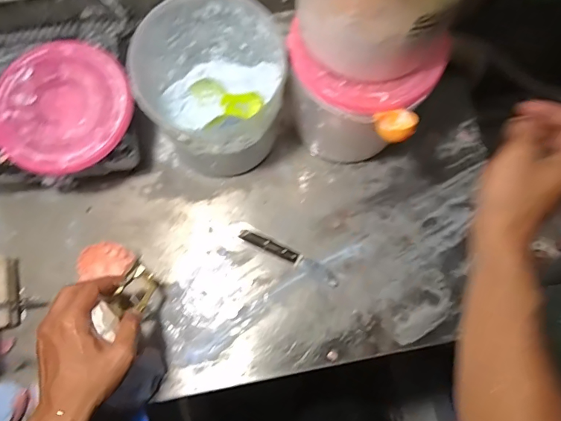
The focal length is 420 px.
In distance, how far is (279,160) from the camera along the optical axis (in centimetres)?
57.9

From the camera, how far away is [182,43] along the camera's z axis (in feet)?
1.690

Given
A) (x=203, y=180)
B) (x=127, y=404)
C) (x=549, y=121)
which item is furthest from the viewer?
(x=203, y=180)

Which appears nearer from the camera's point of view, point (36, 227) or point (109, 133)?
point (109, 133)

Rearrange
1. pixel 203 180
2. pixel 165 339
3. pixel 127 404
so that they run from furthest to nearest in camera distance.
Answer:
1. pixel 203 180
2. pixel 165 339
3. pixel 127 404

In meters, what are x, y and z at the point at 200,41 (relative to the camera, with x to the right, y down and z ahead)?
(-0.096, -0.202, 0.527)

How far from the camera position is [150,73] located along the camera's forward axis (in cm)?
50.2

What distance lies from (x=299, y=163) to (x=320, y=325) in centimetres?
21.5

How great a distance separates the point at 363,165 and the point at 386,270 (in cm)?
14.5

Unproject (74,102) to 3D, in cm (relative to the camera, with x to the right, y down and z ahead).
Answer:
(-23.0, -11.9, 48.0)

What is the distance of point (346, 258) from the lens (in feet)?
1.795

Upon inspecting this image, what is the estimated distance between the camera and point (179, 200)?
0.564 meters

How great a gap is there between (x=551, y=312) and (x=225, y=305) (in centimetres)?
41.6

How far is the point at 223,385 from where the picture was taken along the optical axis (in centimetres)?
50.5

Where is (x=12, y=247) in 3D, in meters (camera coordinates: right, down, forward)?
(-0.344, 0.047, 0.537)

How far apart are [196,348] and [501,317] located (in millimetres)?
344

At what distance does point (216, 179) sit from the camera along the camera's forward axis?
0.571 meters

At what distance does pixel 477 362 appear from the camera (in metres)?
0.359

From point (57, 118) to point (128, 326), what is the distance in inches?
9.76

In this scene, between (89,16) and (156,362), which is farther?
(89,16)

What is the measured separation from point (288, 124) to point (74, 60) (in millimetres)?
270

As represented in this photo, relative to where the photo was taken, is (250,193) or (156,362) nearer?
(156,362)

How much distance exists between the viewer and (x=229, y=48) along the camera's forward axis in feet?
1.784
